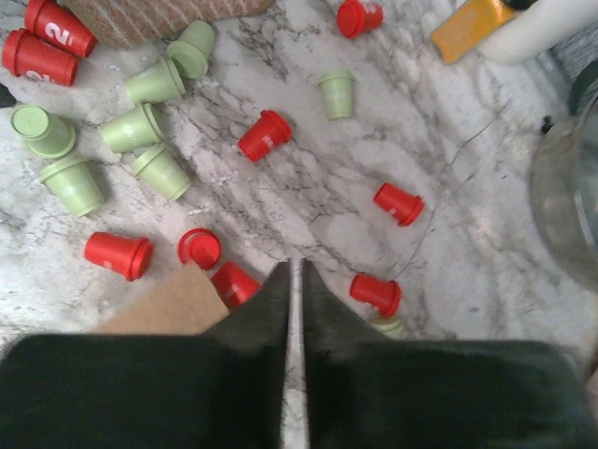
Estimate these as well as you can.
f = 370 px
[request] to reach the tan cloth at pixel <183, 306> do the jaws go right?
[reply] No.
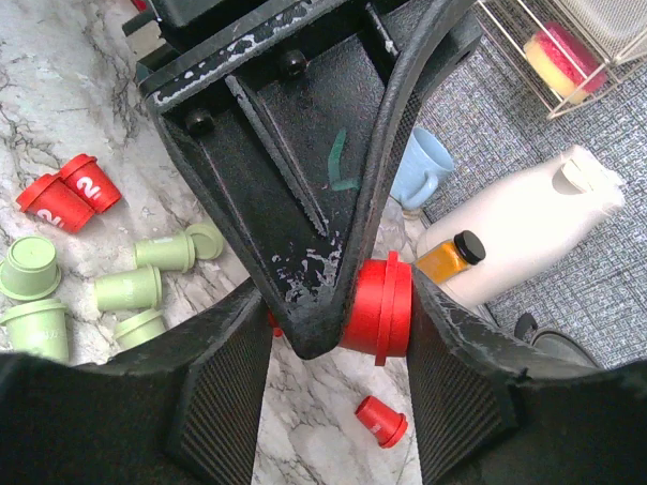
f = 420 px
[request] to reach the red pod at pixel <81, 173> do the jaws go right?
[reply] No.
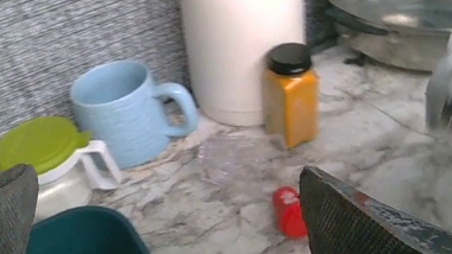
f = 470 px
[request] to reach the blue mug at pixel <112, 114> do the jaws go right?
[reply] No.
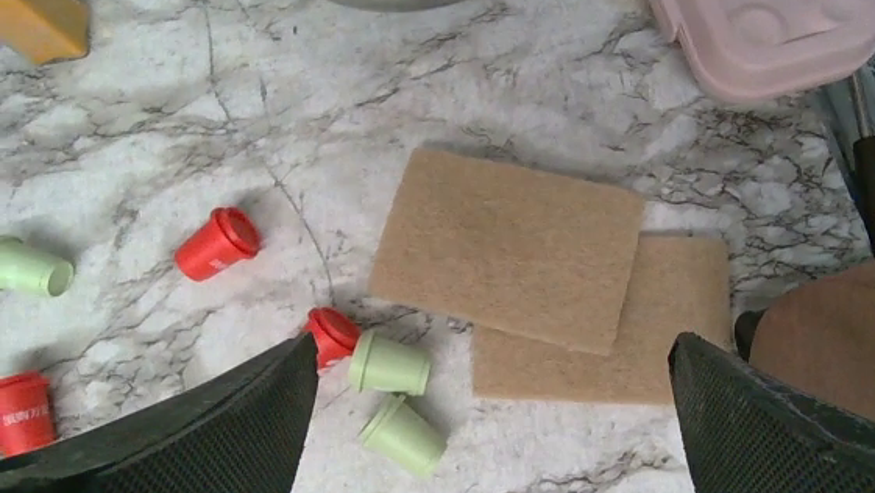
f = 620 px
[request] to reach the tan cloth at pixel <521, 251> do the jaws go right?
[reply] Yes.
